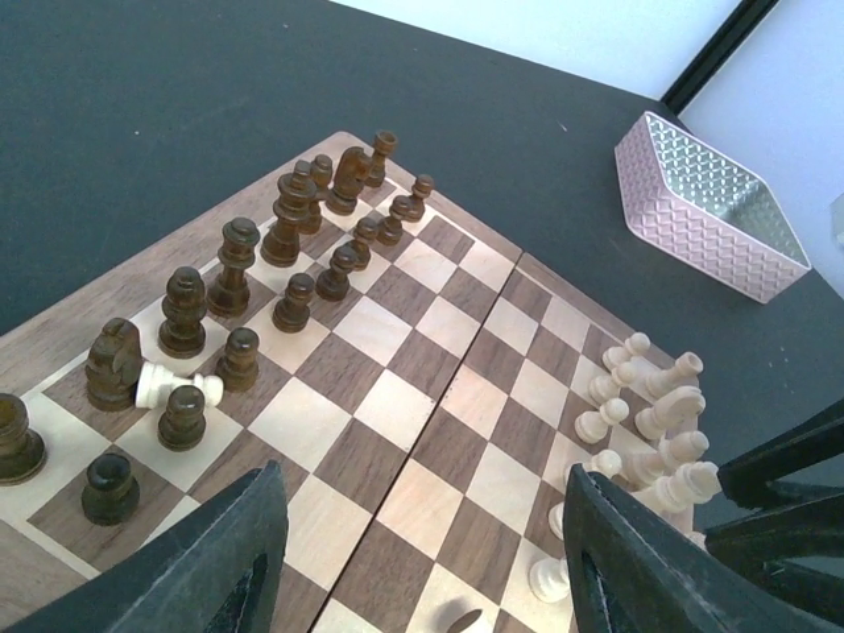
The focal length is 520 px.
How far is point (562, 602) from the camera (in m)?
0.204
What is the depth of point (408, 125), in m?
0.424
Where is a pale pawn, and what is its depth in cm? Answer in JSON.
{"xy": [594, 425], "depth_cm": 25.5}
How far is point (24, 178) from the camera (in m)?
0.246
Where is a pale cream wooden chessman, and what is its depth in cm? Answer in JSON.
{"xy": [687, 368], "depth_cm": 28.7}
